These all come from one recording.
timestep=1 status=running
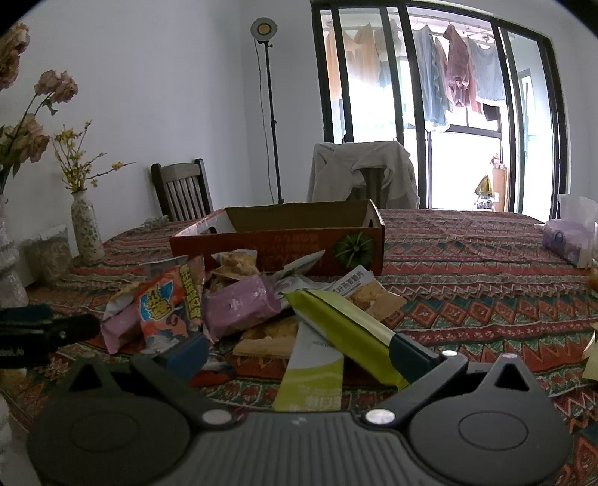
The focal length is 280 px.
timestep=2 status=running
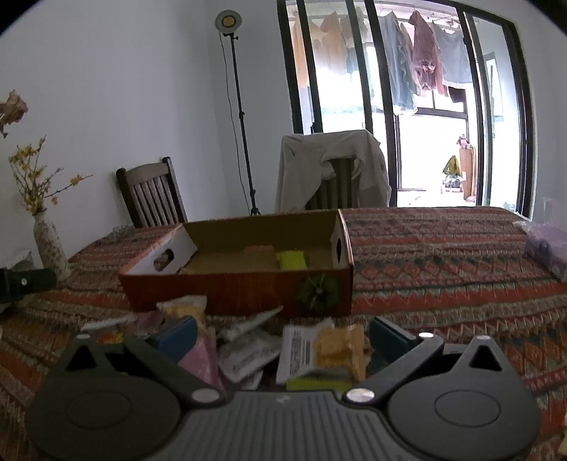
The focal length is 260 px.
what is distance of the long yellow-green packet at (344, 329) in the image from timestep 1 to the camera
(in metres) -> roughly 0.21 m
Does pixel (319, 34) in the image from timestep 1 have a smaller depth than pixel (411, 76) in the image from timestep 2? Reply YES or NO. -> YES
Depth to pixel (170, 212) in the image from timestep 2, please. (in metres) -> roughly 1.21 m
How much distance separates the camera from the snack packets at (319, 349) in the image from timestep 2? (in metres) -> roughly 0.23 m
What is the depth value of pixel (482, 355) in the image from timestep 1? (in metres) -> roughly 0.20 m
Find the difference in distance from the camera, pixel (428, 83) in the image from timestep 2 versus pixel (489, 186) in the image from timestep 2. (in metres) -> roughly 0.51 m
